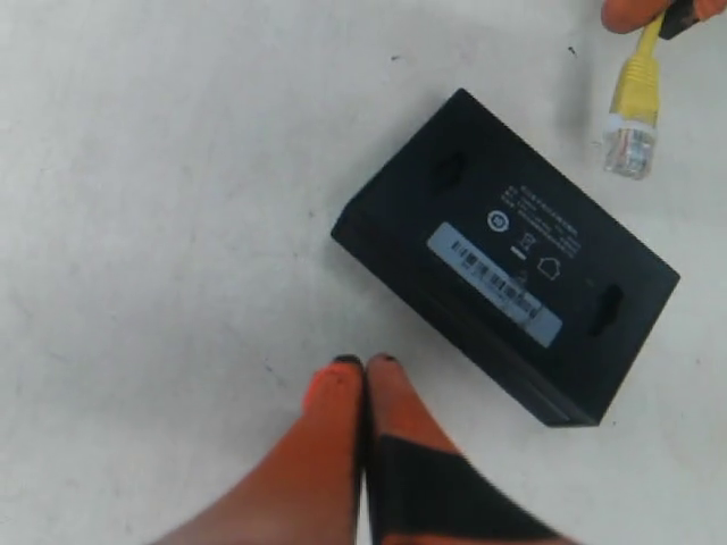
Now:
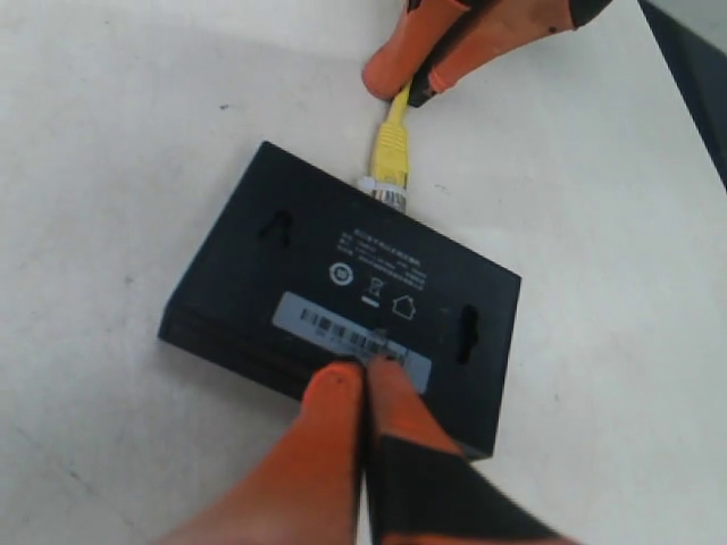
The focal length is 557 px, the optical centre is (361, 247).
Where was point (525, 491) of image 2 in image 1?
[657, 445]
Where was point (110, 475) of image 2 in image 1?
[296, 373]
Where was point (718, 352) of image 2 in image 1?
out of view
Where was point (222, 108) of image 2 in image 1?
[393, 59]
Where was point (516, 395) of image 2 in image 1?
[657, 356]
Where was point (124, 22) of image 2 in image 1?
out of view
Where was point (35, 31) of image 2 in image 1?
out of view
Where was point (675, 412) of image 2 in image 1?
out of view
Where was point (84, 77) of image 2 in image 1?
[278, 28]
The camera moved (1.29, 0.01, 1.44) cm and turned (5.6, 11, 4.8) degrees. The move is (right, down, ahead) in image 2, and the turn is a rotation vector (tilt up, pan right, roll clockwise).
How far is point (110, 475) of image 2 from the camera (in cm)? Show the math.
Same point in image 1: (296, 373)
Lens distortion: small
With the camera's turn undone = (296, 373) rotated by (-5.6, -11, -4.8) degrees = (194, 448)
Parallax in x = 194 - 110 = 84 px
Pixels from centre = 194 - 361 = -167 px
Depth = (focal length * move right - pixels from centre * move ahead) / parallax = (557 * 1.29 - (-167) * 1.44) / 84 = (718.53 - (-240.48)) / 84 = 959.01 / 84 = 11.4 cm
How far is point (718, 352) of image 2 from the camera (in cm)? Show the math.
Same point in image 1: out of view, so can't triangulate
Depth ≈ 20.8 cm
